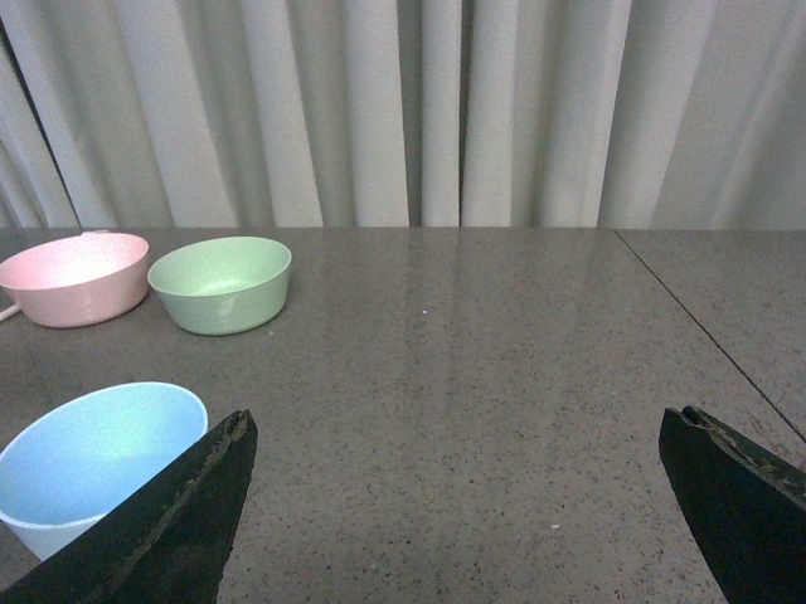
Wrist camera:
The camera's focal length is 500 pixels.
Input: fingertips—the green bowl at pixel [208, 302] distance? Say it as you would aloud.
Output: thirty-three centimetres
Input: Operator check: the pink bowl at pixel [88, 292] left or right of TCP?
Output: left
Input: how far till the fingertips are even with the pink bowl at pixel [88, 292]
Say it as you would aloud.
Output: twenty-eight centimetres
